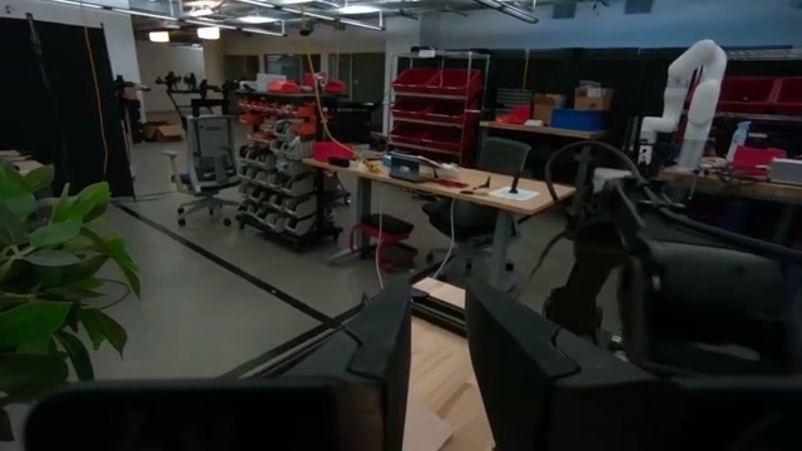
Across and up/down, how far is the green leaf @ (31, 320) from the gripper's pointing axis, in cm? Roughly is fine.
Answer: left 21 cm, down 7 cm
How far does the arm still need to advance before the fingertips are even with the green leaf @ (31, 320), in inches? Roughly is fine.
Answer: around 4 in
